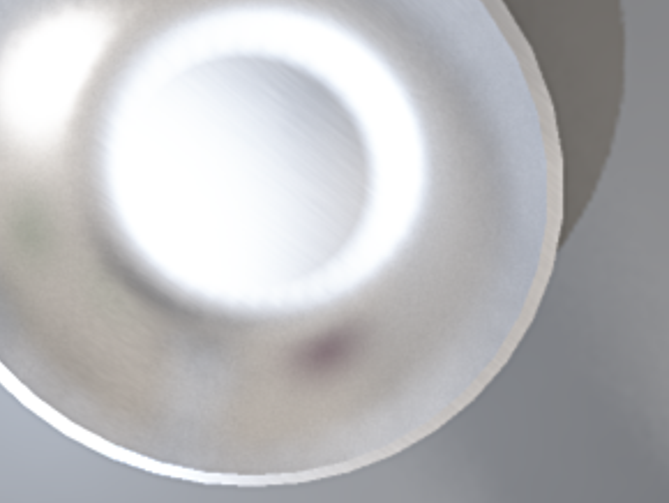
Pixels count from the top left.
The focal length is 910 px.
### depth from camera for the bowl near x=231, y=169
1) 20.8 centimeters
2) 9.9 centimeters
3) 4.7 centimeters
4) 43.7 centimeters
1) 20.8 centimeters

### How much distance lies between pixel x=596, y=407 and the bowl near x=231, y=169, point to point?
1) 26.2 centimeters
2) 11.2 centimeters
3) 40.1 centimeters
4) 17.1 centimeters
2) 11.2 centimeters

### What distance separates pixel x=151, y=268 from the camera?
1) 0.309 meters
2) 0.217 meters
2) 0.217 meters

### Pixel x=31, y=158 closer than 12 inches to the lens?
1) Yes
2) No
1) Yes

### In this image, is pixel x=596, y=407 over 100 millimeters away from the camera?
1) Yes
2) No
1) Yes

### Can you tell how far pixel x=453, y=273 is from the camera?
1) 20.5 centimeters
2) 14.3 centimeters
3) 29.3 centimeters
1) 20.5 centimeters

